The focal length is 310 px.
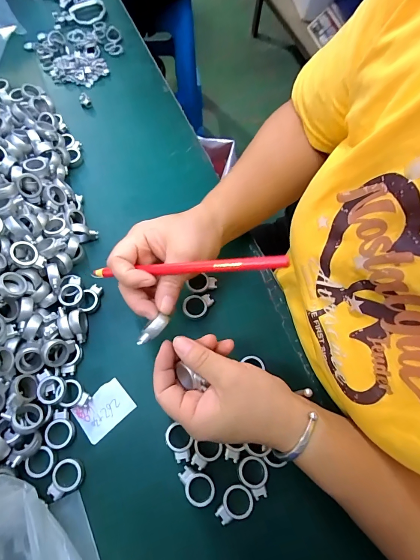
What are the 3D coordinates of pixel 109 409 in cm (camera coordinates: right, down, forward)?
(-9.9, 12.8, 28.8)

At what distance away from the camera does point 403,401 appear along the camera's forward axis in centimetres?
20.0

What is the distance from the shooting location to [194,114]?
1352 mm

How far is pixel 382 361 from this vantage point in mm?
216

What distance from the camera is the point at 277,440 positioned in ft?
0.72

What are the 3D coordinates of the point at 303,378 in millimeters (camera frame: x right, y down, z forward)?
(92, 101, 318)

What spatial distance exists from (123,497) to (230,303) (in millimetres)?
210

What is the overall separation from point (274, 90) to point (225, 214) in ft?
4.91

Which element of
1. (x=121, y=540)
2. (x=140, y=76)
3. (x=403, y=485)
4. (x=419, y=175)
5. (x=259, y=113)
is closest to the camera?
(x=419, y=175)

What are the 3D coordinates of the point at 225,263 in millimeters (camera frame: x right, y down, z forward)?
(10, -11, 241)

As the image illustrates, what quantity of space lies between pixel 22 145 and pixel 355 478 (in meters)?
0.46

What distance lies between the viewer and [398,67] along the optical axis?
196 millimetres

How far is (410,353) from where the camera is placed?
20.2cm

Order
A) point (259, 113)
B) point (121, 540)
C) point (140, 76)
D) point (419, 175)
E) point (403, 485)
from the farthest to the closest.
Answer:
point (259, 113) → point (140, 76) → point (121, 540) → point (403, 485) → point (419, 175)

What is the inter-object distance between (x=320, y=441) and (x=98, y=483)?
19.4cm

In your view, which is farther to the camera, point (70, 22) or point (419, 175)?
point (70, 22)

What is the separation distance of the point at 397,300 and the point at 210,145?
0.48 metres

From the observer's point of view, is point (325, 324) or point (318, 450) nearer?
point (318, 450)

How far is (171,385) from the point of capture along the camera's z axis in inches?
9.33

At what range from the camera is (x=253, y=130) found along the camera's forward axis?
149.0 centimetres

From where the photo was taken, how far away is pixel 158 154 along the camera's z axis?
0.43 meters

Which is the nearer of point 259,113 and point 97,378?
point 97,378

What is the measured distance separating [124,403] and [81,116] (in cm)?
39.9
